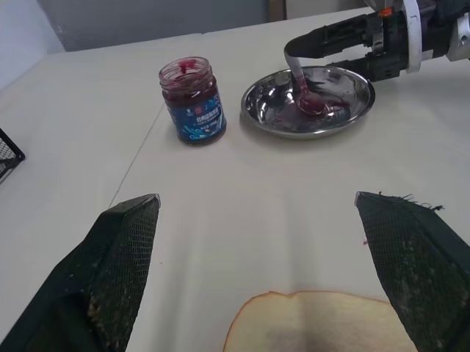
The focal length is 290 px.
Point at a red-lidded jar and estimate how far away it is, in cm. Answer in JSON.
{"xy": [188, 82], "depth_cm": 27.2}
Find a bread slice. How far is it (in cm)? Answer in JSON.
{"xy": [305, 320], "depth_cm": 16.6}
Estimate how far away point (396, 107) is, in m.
0.306
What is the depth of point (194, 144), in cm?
32.6
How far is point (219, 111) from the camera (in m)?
0.309
